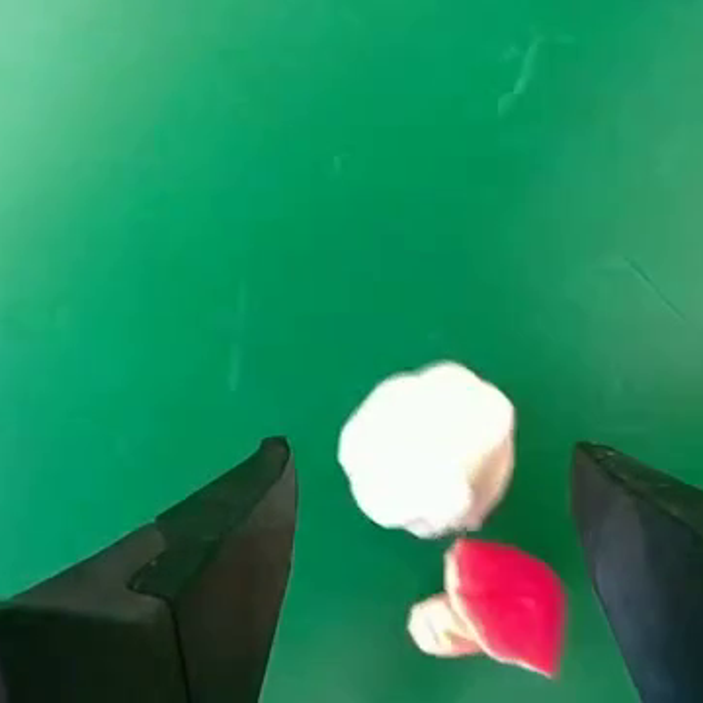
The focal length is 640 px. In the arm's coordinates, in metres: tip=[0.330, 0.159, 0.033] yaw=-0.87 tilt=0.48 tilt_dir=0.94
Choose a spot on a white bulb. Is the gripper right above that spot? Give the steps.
White bulb: pixel (426, 448)
Spot straight below the gripper: (442, 459)
Offset right in the image ≈ -0.004 m
Offset up in the image ≈ 0.002 m
Image right, in the arm's axes = (cos(yaw), sin(yaw)) = (cos(-0.87), sin(-0.87)) = (0.645, -0.764)
Image up, in the arm's axes = (-sin(yaw), cos(yaw)) = (0.764, 0.645)
Move = offset right * image right + offset up * image up = -0.004 * (0.645, -0.764) + 0.002 * (0.764, 0.645) = (-0.001, 0.004) m
New position = tip + move = (0.330, 0.159) + (-0.001, 0.004) = (0.329, 0.163) m
Distance to move = sqrt((-0.001)^2 + 0.004^2) = 0.004 m
Lined up (within 0.02 m)? 0.004 < 0.02, so yes
